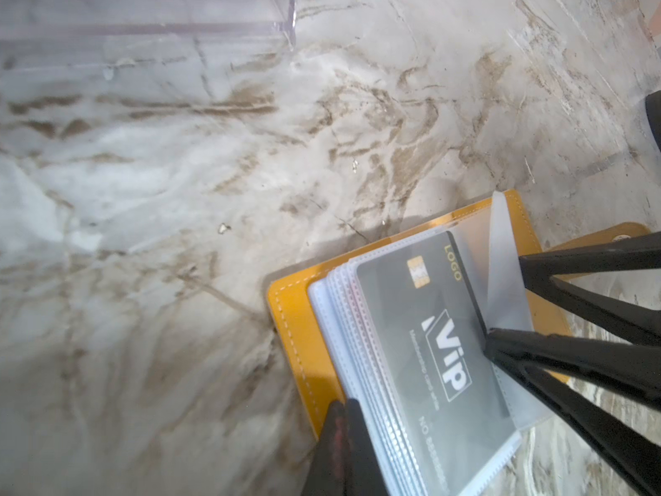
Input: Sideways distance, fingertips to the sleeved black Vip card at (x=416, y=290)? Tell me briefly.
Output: That's 1.2 inches to the right.
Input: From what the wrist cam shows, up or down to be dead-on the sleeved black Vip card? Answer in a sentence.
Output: It has to go up to point at the sleeved black Vip card.
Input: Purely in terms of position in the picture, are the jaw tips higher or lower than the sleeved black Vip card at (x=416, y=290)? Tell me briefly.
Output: In the picture, the jaw tips appear lower than the sleeved black Vip card at (x=416, y=290).
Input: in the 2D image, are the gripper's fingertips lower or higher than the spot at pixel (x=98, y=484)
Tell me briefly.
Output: The gripper's fingertips are higher in the 2D image.
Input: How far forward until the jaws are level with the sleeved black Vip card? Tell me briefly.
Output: Roughly 1.3 inches ahead of the tips.
